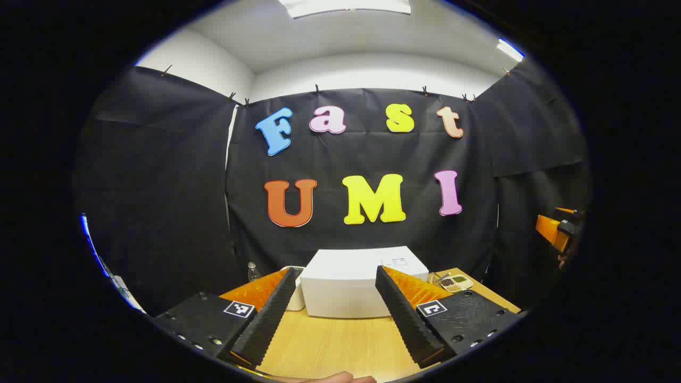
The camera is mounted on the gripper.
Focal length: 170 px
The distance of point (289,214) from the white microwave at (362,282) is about 0.601 metres.
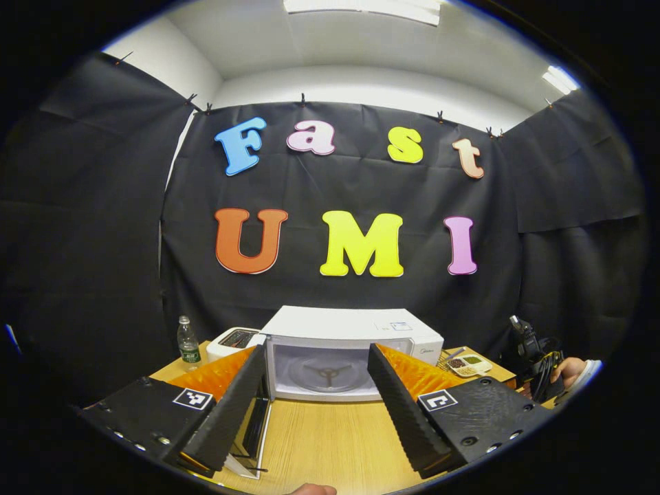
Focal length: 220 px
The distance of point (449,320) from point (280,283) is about 0.742 metres.
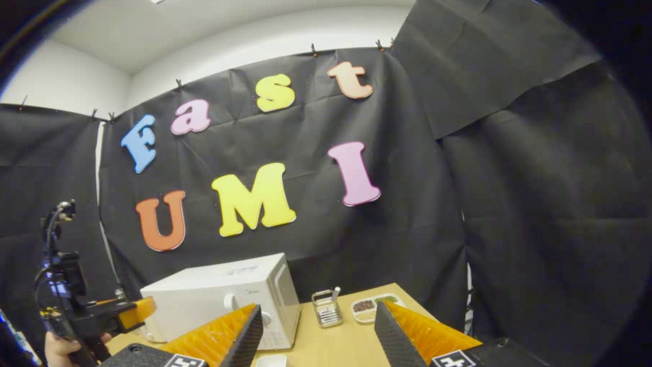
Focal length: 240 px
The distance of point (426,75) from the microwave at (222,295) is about 1.215 metres.
